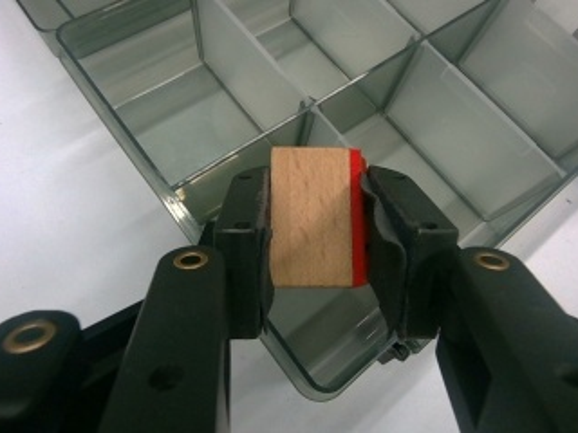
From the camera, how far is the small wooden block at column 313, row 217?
The small wooden block at column 313, row 217 sits about 9.0 centimeters away.
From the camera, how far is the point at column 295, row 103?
The point at column 295, row 103 sits about 12.2 centimeters away.
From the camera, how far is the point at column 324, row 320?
The point at column 324, row 320 sits about 13.5 centimeters away.
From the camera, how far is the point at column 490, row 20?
The point at column 490, row 20 sits about 15.6 centimeters away.
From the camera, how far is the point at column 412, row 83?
The point at column 412, row 83 sits about 14.3 centimeters away.
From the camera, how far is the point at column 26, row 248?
The point at column 26, row 248 sits about 13.3 centimeters away.
